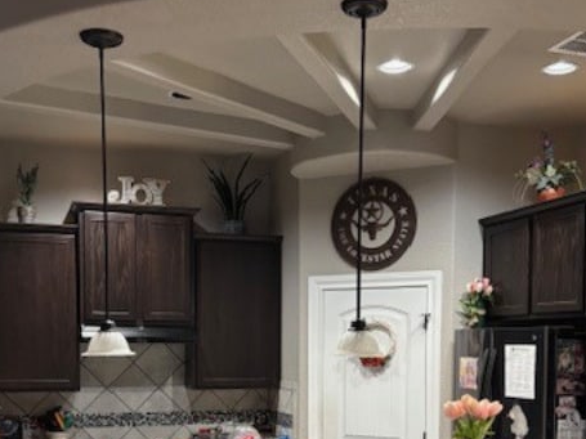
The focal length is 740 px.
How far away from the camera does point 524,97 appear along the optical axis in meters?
4.33

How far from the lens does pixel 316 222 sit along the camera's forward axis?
208 inches

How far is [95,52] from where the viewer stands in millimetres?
2764

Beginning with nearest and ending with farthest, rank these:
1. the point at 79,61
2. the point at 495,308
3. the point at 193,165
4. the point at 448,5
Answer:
1. the point at 448,5
2. the point at 79,61
3. the point at 495,308
4. the point at 193,165

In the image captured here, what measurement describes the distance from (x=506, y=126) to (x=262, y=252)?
193cm

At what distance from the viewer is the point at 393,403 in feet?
16.0

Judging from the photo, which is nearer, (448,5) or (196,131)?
(448,5)

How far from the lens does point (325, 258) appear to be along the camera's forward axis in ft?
17.1

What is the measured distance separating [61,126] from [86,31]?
2.50 m

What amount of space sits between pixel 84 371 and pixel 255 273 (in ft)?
4.65

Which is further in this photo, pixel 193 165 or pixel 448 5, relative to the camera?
pixel 193 165

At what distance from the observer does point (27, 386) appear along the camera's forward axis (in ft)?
15.9

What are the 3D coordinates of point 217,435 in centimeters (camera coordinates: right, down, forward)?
(-55, 156, 531)

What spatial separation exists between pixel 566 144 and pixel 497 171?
523mm

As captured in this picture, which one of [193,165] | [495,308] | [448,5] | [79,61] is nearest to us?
[448,5]

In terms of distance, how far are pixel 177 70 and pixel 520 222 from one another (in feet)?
7.23

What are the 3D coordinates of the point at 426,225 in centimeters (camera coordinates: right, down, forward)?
(88, 4, 489)

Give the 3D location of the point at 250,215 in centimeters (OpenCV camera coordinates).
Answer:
(-33, -3, 583)

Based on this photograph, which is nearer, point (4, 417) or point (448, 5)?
point (448, 5)

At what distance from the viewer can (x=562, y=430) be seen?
3.79 m

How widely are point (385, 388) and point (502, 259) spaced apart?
1151mm

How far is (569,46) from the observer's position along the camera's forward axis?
352 centimetres

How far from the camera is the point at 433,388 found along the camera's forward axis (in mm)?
4725
